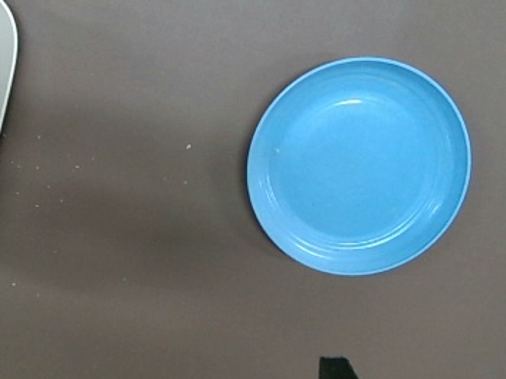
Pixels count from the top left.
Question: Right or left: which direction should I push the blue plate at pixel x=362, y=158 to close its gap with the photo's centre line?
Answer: left

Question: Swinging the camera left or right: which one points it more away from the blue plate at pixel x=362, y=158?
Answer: left

